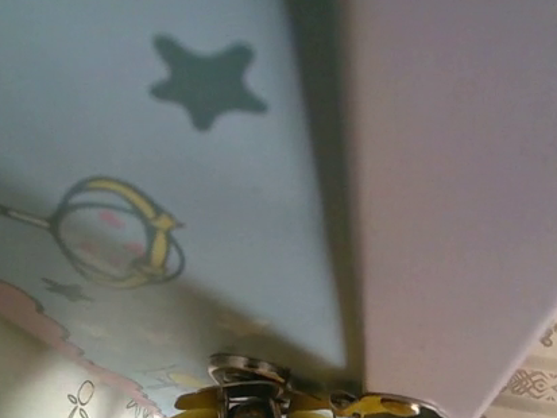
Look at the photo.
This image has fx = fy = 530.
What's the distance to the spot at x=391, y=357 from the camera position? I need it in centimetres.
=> About 7.3 cm
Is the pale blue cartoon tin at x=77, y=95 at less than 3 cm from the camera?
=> No
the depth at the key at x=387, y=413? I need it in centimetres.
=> About 8.4 cm
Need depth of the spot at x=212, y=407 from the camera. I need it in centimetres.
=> About 8.6 cm
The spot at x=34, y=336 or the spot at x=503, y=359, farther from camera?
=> The spot at x=34, y=336
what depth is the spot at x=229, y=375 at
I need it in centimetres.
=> About 8.0 cm
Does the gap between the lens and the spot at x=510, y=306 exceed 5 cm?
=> Yes
